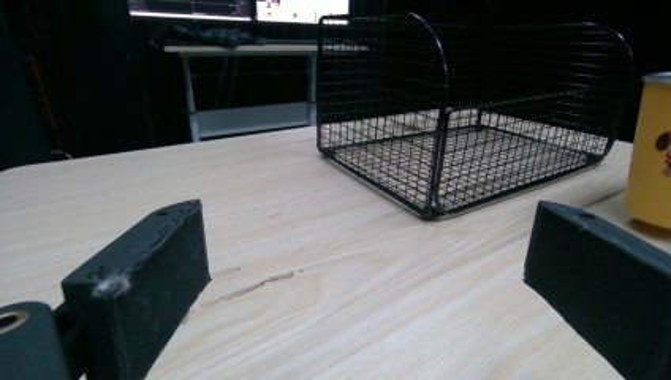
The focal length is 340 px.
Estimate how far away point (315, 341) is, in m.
0.184
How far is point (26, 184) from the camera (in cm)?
34.8
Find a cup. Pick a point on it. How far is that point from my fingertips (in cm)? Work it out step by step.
Where the fingertips would meet: pixel (364, 213), depth ≈ 11.4 cm
Cup: pixel (652, 149), depth ≈ 26.3 cm
Ahead = object depth - fingertip depth = 26.3 - 11.4 = 14.9 cm
Right of the fingertips ≈ 23.5 cm
Down from the fingertips ≈ -3.9 cm
Total distance = sqrt(ahead^2 + right^2 + down^2) = sqrt(14.9^2 + 23.5^2 + (-3.9)^2) = 28.1 cm
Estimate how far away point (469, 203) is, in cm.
32.2
